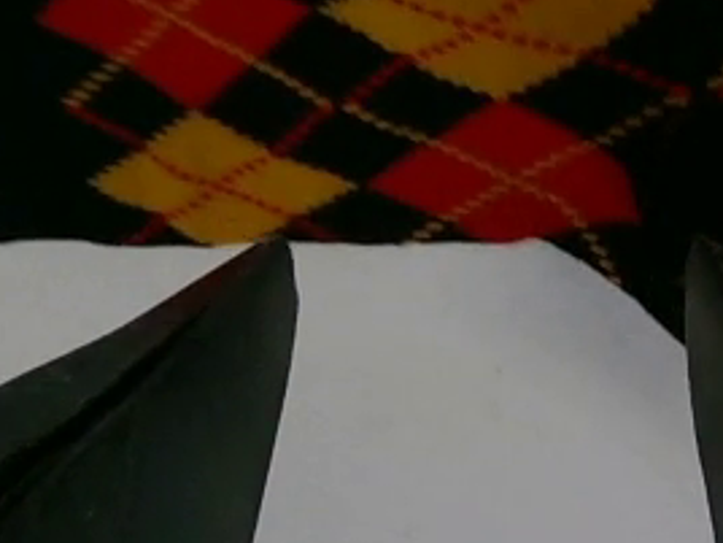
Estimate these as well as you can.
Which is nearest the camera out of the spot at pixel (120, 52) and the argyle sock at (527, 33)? Looks like the argyle sock at (527, 33).
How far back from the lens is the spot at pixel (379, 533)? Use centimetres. The spot at pixel (379, 533) sits about 30.8 centimetres away.
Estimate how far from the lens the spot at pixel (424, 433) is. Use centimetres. Estimated at 27.4 centimetres.
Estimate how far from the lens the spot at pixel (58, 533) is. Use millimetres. Maybe 83 millimetres.
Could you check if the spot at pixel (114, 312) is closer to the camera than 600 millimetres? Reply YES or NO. YES
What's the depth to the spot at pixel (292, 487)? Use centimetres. Estimated at 30.6 centimetres.
